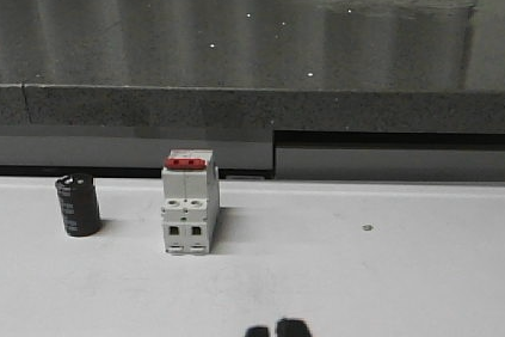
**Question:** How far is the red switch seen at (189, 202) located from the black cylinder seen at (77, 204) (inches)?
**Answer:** 3.8in

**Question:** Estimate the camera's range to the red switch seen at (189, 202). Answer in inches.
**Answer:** 17.9in

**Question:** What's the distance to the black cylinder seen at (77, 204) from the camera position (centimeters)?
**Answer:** 47.9cm

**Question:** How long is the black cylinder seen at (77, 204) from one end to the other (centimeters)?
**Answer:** 5.1cm

